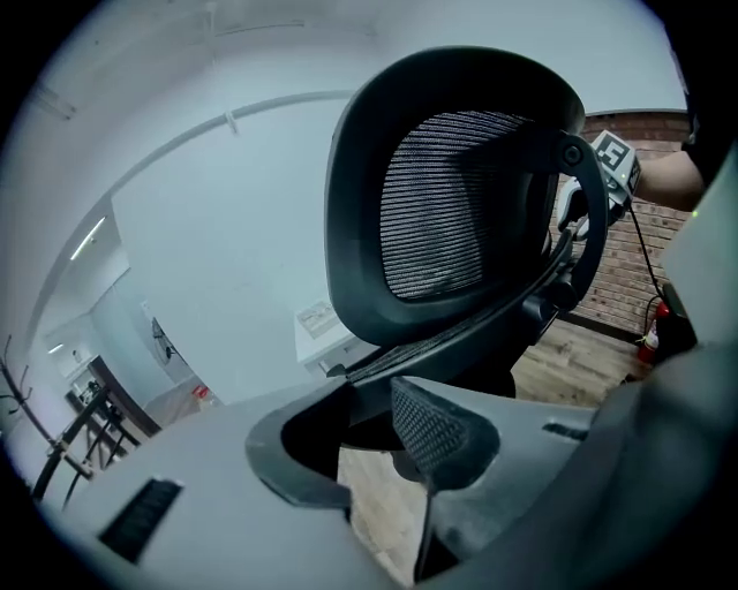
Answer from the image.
Tell me if pixel 262,151 is nearer to the camera than 40cm. Reply YES or NO.
Answer: NO
Tell me if pixel 215,221 is nearer to the camera than 50cm. Reply YES or NO.
Answer: NO
Tell me if pixel 278,364 is nearer to the camera than 80cm. Reply YES or NO.
Answer: NO
